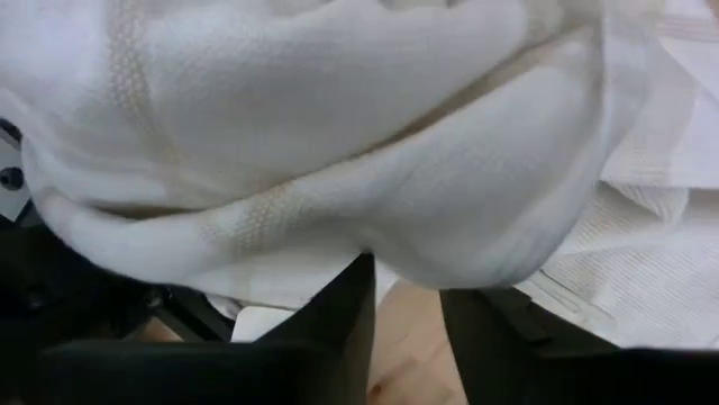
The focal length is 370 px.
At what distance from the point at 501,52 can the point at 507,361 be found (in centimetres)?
7.2

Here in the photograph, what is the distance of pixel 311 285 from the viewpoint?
0.121m

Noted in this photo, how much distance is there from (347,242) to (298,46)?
0.051 m

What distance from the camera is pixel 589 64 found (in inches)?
3.66

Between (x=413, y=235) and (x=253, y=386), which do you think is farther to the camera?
(x=413, y=235)

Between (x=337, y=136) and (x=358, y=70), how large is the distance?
1.7 centimetres

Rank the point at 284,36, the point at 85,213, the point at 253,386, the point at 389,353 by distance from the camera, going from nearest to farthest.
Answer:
the point at 253,386, the point at 284,36, the point at 85,213, the point at 389,353

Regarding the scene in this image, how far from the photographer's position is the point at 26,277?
0.372ft

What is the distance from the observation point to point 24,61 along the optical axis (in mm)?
83

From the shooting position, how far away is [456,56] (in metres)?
0.088

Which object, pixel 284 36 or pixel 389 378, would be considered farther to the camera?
pixel 389 378

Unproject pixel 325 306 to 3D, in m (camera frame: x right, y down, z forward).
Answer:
(-0.007, 0.019, 0.069)

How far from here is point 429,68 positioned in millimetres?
87

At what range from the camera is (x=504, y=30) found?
9.0cm

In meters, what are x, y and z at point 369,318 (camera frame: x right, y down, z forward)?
(0.001, 0.025, 0.081)

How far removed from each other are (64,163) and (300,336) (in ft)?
0.281

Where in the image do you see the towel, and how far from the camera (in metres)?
(336, 134), 0.091 metres

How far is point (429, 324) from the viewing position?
0.170 m
